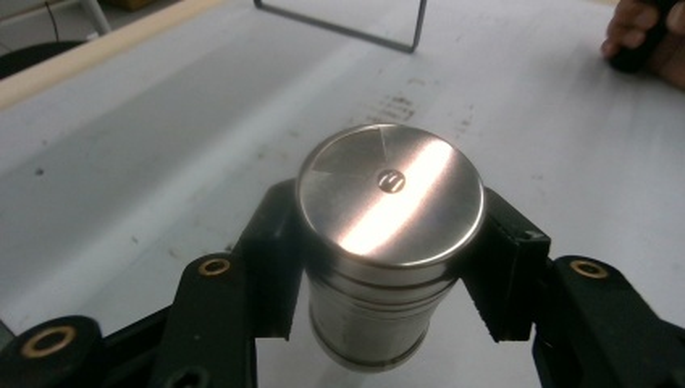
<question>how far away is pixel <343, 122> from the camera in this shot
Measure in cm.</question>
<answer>Somewhere near 27.0 centimetres.</answer>
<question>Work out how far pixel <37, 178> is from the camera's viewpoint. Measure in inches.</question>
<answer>It's 9.0 inches away.</answer>
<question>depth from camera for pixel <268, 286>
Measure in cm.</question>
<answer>Somewhere near 7.5 centimetres.</answer>
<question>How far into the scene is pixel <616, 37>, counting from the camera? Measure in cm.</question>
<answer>About 31.1 centimetres.</answer>
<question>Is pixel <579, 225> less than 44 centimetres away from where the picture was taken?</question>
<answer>Yes.</answer>
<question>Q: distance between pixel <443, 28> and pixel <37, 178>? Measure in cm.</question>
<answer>Around 38.0 centimetres.</answer>
